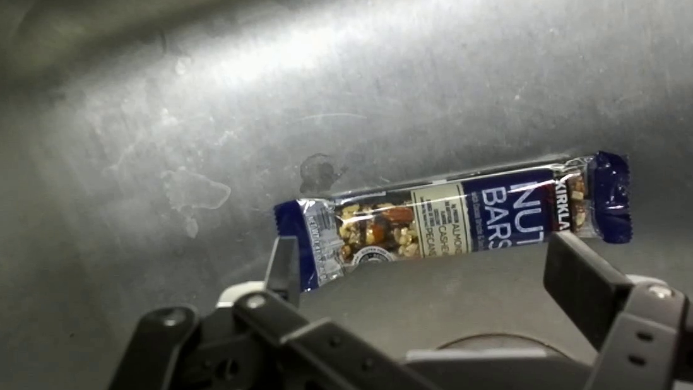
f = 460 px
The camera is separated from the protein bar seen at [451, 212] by 21.3 cm.
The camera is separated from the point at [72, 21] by 20.3 cm.
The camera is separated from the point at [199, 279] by 25.1 cm.
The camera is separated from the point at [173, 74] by 22.3 cm.
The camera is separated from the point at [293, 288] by 12.6 cm.
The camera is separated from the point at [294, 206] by 22.9 cm.
